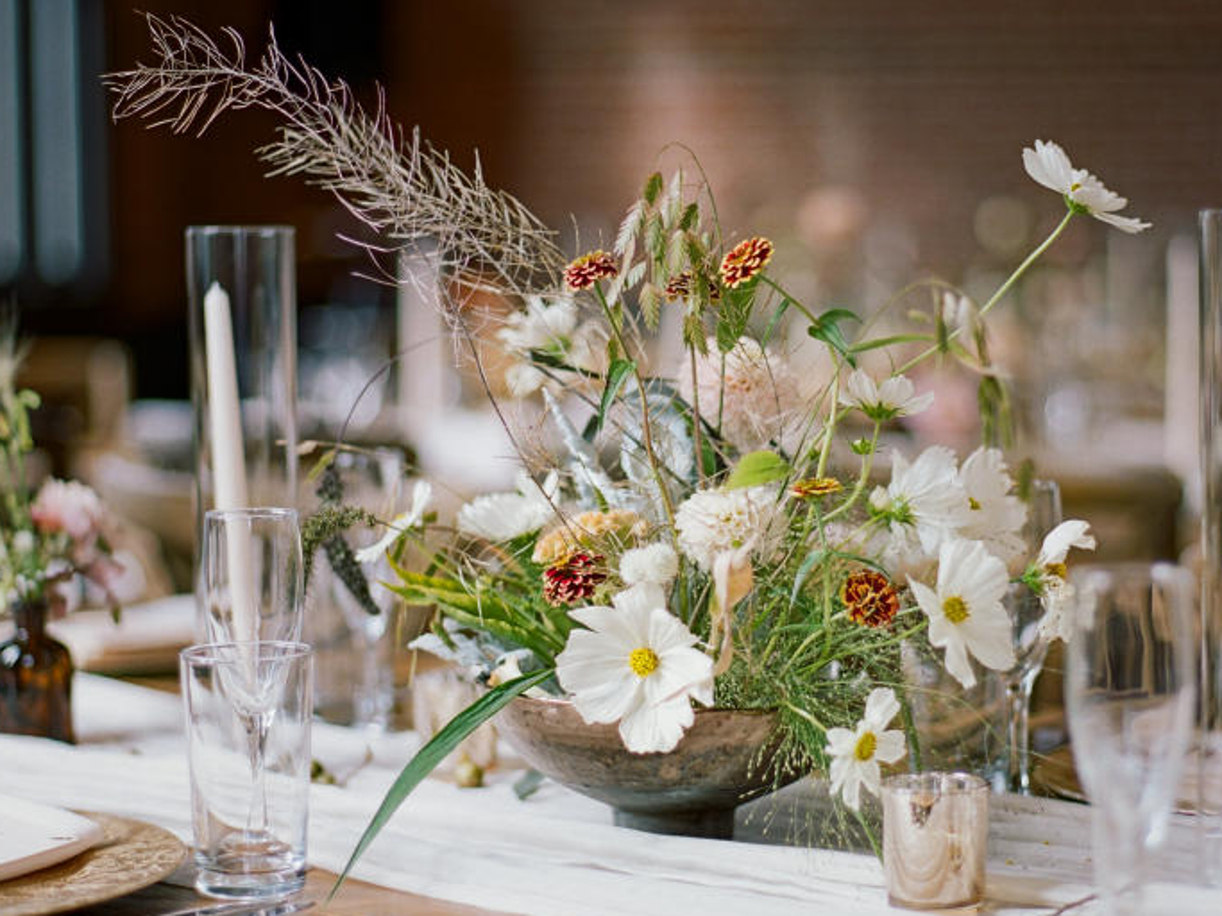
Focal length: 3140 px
Input: In this photo, does the spot at pixel (562, 337) lie less than 2.4 m from the point the shot was taken from?
A. Yes B. No
Output: A
Input: How far away does the stone bowl vase at (657, 779) sit from the point where this was shot?
A. 0.4 m B. 1.7 m C. 0.8 m
Output: B
Input: Now find how far the stone bowl vase at (657, 779) is from the spot at pixel (754, 407).
A. 0.2 m B. 0.3 m
Output: A
